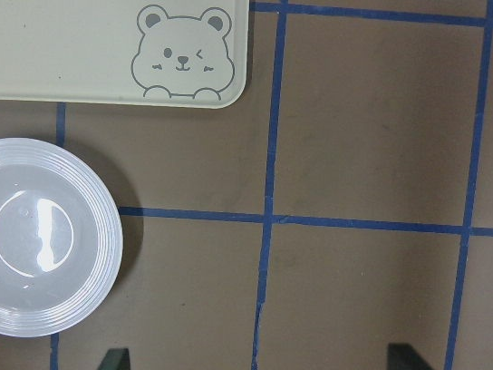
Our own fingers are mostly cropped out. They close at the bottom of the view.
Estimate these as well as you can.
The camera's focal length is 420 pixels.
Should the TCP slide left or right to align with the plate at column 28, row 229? left
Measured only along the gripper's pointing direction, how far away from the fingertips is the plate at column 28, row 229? around 32.8 cm
